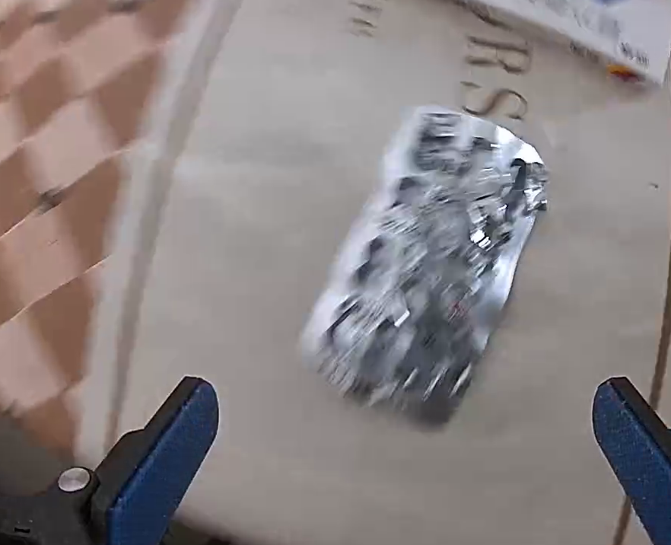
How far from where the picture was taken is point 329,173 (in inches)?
7.45

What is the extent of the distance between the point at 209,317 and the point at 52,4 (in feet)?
0.863

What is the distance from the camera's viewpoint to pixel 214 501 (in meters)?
0.185

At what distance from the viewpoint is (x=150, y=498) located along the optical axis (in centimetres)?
7.7

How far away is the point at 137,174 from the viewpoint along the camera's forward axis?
0.210 metres

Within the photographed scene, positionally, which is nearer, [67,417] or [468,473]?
[468,473]

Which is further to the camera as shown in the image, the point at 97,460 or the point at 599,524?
the point at 97,460

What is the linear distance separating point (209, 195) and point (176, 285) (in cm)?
4.2

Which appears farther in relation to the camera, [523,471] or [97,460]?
[97,460]

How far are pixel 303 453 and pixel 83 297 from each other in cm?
13.0

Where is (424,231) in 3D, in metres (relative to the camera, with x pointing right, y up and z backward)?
(0.034, 0.016, -0.178)

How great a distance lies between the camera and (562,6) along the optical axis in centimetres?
17.6

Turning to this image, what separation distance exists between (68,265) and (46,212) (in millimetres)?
37

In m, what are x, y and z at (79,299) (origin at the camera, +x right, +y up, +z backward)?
(-0.129, -0.015, -0.210)

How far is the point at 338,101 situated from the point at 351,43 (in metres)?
0.031

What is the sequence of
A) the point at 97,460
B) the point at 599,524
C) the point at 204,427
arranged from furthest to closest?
the point at 97,460
the point at 599,524
the point at 204,427

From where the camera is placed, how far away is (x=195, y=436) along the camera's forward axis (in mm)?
100

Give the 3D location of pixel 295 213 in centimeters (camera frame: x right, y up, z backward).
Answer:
(-1.6, 2.4, -19.0)

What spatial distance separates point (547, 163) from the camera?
0.171 meters

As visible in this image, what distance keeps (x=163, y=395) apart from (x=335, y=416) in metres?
0.078

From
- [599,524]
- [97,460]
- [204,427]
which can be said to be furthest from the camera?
[97,460]

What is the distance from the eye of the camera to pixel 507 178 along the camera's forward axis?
17.4 centimetres

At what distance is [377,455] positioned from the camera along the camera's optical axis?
0.172 metres
